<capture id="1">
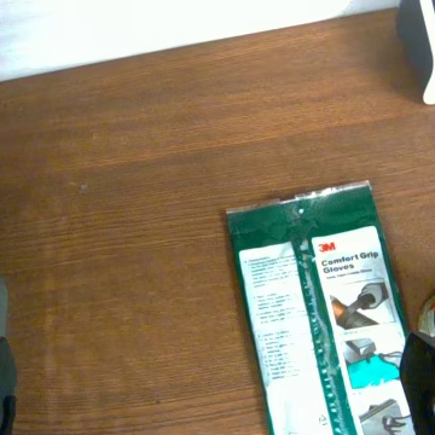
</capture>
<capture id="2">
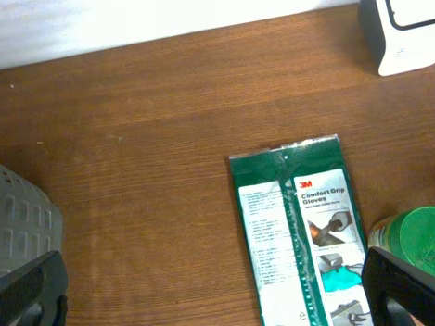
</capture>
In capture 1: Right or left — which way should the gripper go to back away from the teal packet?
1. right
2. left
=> 2. left
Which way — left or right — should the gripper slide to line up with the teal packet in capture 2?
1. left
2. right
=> 2. right
